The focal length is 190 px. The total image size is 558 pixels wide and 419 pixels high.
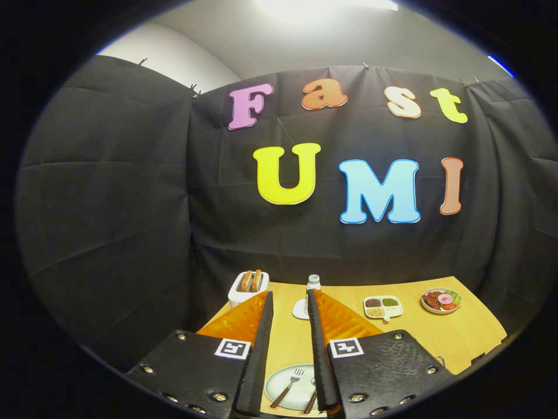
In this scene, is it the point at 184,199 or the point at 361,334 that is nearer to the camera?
the point at 361,334

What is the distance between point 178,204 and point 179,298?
55.3cm

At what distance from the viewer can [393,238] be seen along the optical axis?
2.488 ft

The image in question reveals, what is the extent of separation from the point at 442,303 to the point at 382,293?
0.313 metres

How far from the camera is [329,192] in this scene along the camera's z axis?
807mm

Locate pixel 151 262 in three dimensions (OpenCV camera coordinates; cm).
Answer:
(-57.0, 25.9, 67.9)

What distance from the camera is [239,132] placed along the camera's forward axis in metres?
0.881

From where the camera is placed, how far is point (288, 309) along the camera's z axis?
0.648 m

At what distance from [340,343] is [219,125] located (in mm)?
1087

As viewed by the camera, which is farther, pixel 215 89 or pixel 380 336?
pixel 215 89

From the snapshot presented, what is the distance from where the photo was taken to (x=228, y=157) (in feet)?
2.942

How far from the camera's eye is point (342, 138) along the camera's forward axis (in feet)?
2.554

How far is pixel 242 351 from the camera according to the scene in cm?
5.7

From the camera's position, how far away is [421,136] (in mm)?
684

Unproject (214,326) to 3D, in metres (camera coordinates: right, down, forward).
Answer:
(-0.039, 0.075, 0.084)

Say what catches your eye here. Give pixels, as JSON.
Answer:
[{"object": "wooden table", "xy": [469, 337]}]

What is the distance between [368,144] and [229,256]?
0.922 m

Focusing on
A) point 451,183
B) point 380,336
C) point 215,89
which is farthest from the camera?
point 215,89
